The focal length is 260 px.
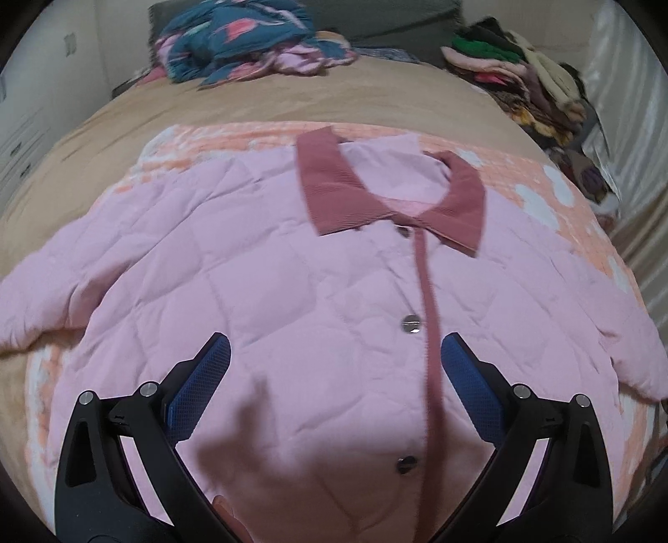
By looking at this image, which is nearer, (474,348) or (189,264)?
(474,348)

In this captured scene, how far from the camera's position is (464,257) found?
8.72 inches

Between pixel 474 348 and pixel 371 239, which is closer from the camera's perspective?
pixel 474 348

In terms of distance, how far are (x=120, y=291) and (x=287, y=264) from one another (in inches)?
5.97

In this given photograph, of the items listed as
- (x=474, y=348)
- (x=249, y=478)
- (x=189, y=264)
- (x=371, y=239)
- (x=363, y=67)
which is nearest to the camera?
(x=249, y=478)

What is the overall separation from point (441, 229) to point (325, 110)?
15.62 inches

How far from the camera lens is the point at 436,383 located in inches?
5.94

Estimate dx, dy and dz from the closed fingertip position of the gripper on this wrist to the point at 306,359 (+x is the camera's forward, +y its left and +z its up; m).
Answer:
(0.027, 0.017, -0.025)

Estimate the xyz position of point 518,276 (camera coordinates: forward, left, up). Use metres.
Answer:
(0.210, -0.187, -0.011)

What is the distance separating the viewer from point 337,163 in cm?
26.1

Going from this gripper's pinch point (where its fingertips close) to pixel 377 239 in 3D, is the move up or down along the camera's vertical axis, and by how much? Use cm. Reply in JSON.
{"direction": "up", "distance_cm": 5.8}

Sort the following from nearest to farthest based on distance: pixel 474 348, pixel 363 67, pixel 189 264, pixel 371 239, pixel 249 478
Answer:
pixel 249 478
pixel 474 348
pixel 189 264
pixel 371 239
pixel 363 67

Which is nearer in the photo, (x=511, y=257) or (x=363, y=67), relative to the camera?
(x=511, y=257)

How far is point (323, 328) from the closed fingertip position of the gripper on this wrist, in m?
0.043

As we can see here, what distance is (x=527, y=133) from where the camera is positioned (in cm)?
100.9

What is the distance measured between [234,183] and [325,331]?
7.24 inches

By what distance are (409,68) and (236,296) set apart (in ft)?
4.397

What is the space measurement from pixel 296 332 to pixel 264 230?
99 mm

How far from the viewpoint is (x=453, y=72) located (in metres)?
1.143

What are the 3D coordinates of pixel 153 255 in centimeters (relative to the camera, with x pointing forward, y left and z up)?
(18.7, 15.8, 1.0)

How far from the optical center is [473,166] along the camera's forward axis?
39.3 centimetres

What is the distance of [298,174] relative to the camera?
254 millimetres

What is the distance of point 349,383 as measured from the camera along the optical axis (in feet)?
0.492

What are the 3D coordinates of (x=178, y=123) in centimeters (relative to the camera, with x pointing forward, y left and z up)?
(44.7, 35.9, 33.0)

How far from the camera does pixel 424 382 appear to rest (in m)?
0.151

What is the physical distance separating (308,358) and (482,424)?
0.379 ft

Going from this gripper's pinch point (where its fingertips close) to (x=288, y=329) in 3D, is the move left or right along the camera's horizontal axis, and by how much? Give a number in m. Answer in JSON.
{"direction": "left", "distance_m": 0.030}
